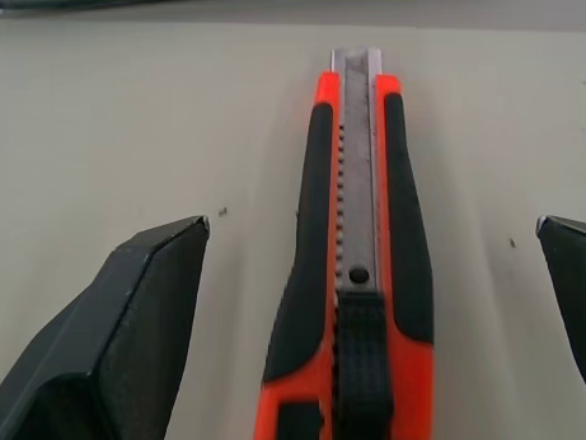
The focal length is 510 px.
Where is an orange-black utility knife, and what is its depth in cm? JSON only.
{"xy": [347, 391], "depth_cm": 10.4}
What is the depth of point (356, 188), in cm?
14.2
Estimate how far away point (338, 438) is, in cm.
10.2
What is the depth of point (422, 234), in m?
0.131
